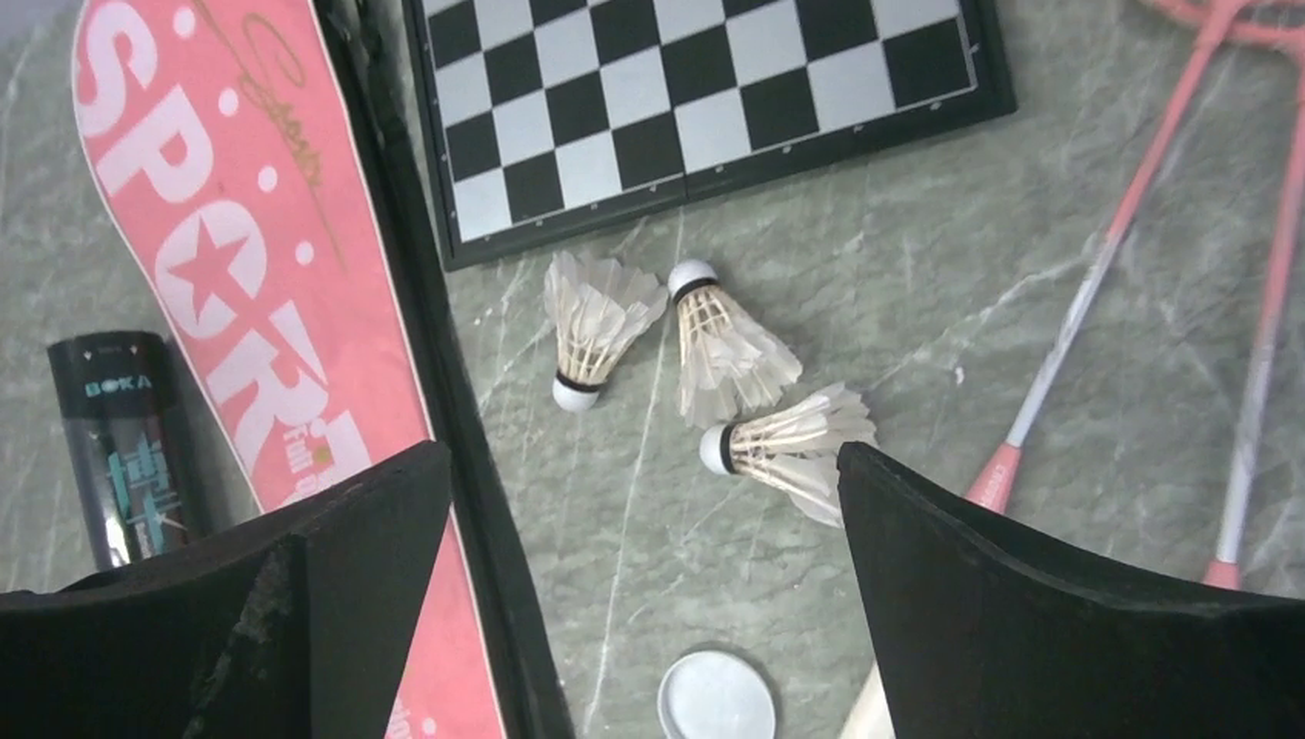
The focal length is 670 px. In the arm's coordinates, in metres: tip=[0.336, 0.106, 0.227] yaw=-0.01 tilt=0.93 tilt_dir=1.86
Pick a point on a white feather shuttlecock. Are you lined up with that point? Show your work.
White feather shuttlecock: pixel (776, 450)
Where the gripper would land, going straight down: (792, 409)
Offset right in the image ≈ -0.008 m
Offset up in the image ≈ -0.020 m
Image right, in the arm's axes = (cos(yaw), sin(yaw)) = (cos(-0.01), sin(-0.01)) = (1.000, -0.010)
Image up, in the arm's axes = (-sin(yaw), cos(yaw)) = (0.010, 1.000)
Move = offset right × image right + offset up × image up = -0.008 × (1.000, -0.010) + (-0.020) × (0.010, 1.000) = (-0.008, -0.020) m
Goal = tip + move = (0.336, 0.106) + (-0.008, -0.020) = (0.328, 0.086) m
Distance to move = √((-0.008)² + (-0.020)²) = 0.022 m
Lined up (within 0.02 m)? 0.022 ≥ 0.02, so no
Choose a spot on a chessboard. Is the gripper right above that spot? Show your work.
Chessboard: pixel (613, 108)
Where the gripper would land, going straight down: (792, 409)
Offset right in the image ≈ -0.101 m
Offset up in the image ≈ 0.161 m
Image right, in the arm's axes = (cos(yaw), sin(yaw)) = (cos(-0.01), sin(-0.01)) = (1.000, -0.010)
Image up, in the arm's axes = (-sin(yaw), cos(yaw)) = (0.010, 1.000)
Move = offset right × image right + offset up × image up = -0.101 × (1.000, -0.010) + 0.161 × (0.010, 1.000) = (-0.099, 0.162) m
Goal = tip + move = (0.336, 0.106) + (-0.099, 0.162) = (0.237, 0.268) m
Distance to move = √((-0.099)² + 0.162²) = 0.190 m
Lined up (within 0.02 m)? 0.190 ≥ 0.02, so no
